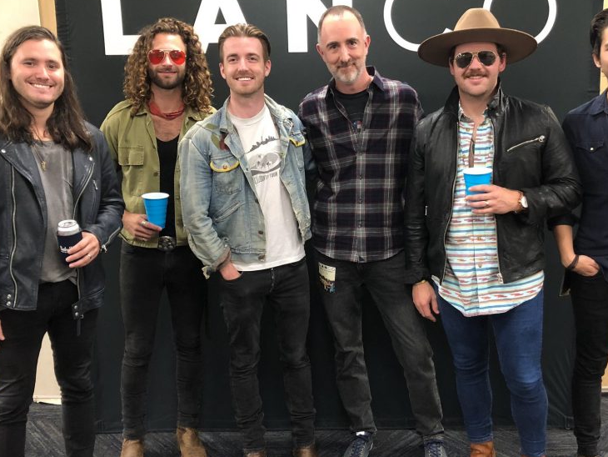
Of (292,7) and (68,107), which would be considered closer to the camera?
(68,107)

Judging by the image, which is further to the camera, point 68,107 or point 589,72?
point 589,72

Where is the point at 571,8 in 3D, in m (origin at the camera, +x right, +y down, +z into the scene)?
(1.25, -1.02, 2.79)

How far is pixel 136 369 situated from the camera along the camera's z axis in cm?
274

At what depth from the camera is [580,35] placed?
9.22 feet

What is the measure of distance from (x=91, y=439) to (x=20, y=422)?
1.16ft

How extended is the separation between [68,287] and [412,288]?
4.47 feet

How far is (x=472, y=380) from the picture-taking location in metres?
2.49

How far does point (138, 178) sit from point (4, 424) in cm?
107

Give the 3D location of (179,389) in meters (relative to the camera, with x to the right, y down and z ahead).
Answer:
(-0.60, 0.77, 2.89)

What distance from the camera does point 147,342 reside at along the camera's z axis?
2.73 metres

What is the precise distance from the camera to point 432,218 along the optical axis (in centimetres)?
237

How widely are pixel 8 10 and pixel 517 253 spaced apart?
2828 mm

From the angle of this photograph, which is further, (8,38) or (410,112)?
(410,112)

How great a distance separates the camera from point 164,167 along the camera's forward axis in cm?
259

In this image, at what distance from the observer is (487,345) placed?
2.45m

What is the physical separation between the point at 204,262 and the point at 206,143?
18.5 inches

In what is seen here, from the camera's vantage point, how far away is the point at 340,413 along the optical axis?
10.3 feet

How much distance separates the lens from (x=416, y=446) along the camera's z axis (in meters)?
2.92

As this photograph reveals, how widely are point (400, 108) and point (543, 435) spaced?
1.47 meters

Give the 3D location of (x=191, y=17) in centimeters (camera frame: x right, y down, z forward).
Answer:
(-53, -99, 292)
